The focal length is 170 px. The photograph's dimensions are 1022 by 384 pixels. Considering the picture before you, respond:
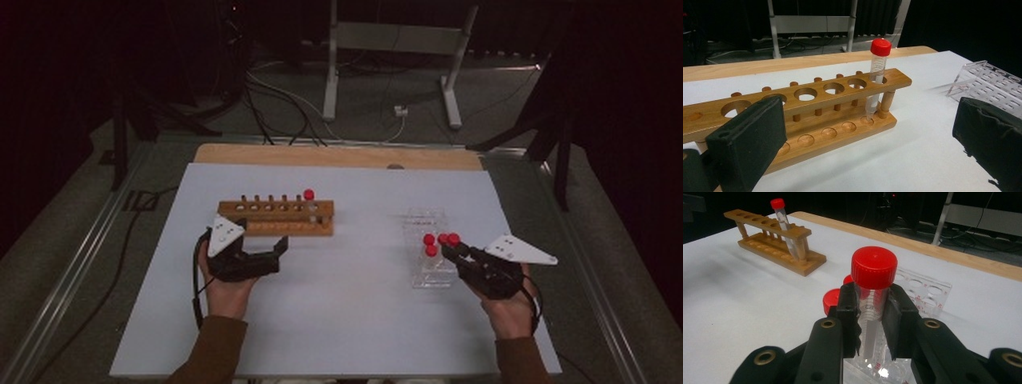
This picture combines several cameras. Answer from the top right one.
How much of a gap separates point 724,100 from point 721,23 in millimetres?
1714

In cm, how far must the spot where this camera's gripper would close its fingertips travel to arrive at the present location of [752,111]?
6.7

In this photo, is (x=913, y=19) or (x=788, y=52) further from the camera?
(x=788, y=52)

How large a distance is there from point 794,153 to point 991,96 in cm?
33.8

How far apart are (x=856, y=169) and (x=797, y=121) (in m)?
0.100

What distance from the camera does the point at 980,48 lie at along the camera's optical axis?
0.966 m

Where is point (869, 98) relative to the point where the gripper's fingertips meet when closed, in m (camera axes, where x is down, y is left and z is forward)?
(-0.004, -0.013, 0.112)

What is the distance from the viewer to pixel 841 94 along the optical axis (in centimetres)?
18.1

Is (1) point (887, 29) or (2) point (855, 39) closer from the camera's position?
(2) point (855, 39)

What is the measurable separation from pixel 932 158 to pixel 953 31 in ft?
3.874

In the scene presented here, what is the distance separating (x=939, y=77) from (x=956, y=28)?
909mm

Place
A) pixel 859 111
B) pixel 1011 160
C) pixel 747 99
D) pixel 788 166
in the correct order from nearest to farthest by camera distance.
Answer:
1. pixel 1011 160
2. pixel 747 99
3. pixel 788 166
4. pixel 859 111

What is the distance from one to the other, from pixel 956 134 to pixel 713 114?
170 mm

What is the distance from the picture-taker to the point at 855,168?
209 millimetres

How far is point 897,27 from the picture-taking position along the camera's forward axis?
2.663 meters

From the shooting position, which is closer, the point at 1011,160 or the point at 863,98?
the point at 1011,160

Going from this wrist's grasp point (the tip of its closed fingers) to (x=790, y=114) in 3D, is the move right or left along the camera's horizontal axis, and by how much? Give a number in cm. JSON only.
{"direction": "left", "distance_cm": 6.6}

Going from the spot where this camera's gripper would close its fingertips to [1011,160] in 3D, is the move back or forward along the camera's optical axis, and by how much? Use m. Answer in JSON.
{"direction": "back", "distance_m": 0.055}

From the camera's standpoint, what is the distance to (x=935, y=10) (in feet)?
4.232

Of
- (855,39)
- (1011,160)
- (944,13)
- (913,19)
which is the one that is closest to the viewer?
(1011,160)

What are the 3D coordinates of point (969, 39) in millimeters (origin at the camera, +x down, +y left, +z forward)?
(-338, -699, 1028)

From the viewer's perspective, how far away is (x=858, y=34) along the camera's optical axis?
2366 mm

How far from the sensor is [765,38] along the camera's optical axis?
1.970 m

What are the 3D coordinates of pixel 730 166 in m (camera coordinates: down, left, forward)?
(0.022, 0.039, 0.055)

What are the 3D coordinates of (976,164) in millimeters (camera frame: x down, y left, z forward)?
(94, -171, 237)

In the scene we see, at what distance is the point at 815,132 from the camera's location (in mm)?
226

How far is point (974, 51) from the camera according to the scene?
1.007m
